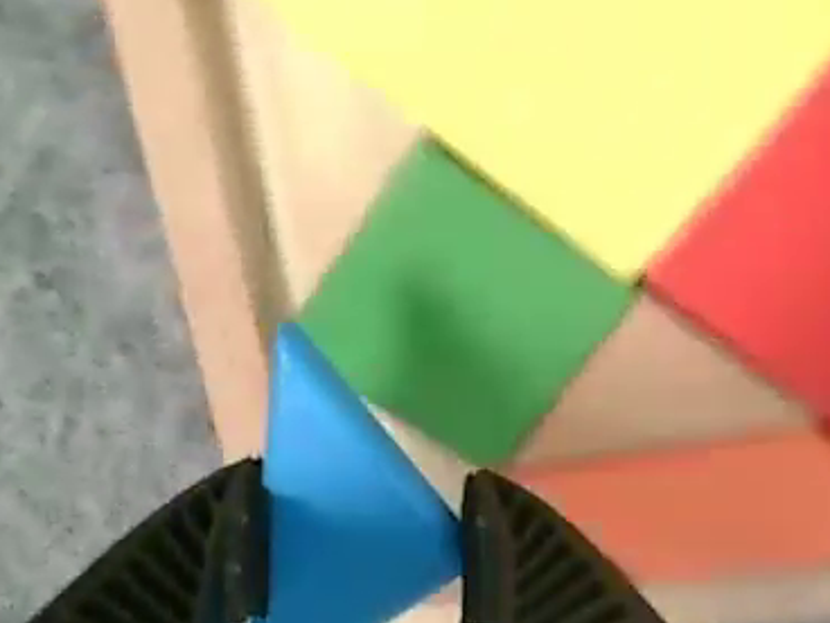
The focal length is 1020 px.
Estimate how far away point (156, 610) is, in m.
0.10
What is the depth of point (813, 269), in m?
0.14
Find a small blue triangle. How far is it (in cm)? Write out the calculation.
Position in the image: (334, 563)
Endpoints: (269, 514), (458, 531)
Size in the image = sqrt((458 - 269)**2 + (531 - 514)**2) = 190 px
Actual size ~ 2.2 cm
Depth = focal length * actual size / size in the image = 1020 * 2.2 / 190 = 11.8 cm
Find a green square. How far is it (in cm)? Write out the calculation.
Position in the image: (454, 308)
Endpoints: (352, 235), (565, 388)
Size in the image = sqrt((565 - 352)**2 + (388 - 235)**2) = 262 px
Actual size ~ 3.8 cm
Depth = focal length * actual size / size in the image = 1020 * 3.8 / 262 = 14.8 cm
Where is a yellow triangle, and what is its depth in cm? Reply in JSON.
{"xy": [614, 28], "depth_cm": 12.8}
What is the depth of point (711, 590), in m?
0.17
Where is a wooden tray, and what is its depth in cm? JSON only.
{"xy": [161, 95], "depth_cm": 12.9}
